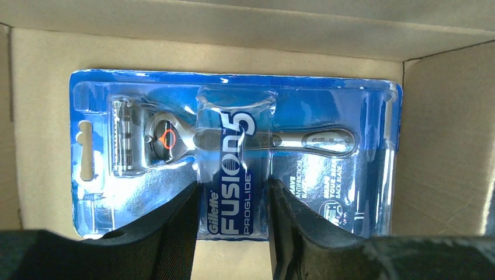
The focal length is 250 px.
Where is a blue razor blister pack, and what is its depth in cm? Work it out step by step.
Location: (172, 129)
Endpoints: (71, 153), (394, 158)
Span in pixels = √((394 − 71)² + (158 − 153)²) = 323 px
True span ≈ 20.3 cm
Distance = focal length × true span ÷ span in pixels = 250 × 20.3 ÷ 323 = 15.7 cm
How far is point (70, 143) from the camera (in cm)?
15.1
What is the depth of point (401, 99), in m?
0.16
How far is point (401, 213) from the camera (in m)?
0.16
